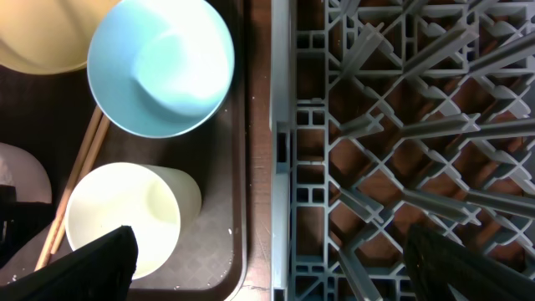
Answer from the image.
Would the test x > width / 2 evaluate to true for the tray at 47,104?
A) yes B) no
B)

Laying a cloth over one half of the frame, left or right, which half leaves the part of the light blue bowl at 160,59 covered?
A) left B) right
A)

